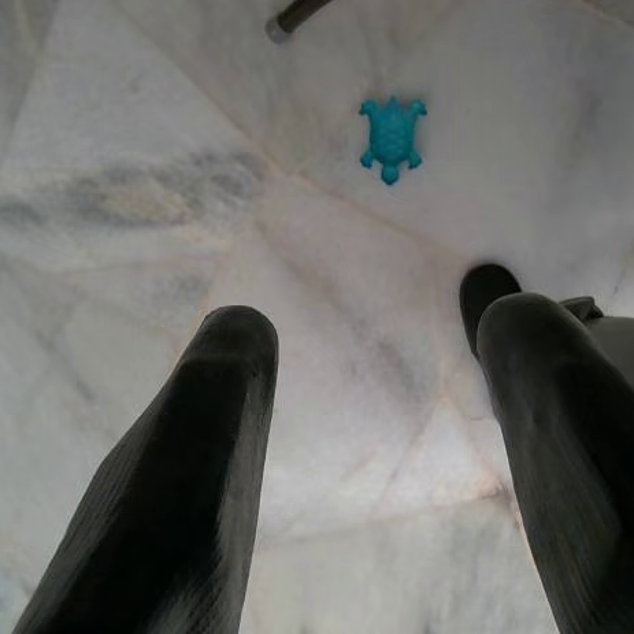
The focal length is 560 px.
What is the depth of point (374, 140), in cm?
59.9
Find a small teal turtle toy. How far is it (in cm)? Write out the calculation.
Position in the image: (392, 137)
Endpoints: (392, 96), (392, 184)
Size in pixels = 184 - 96 = 88 px
Real size ≈ 9.2 cm
Depth = focal length × real size / size in pixels = 560 × 9.2 / 88 = 58.5 cm
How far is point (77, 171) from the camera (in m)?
0.678
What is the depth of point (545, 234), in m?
0.604
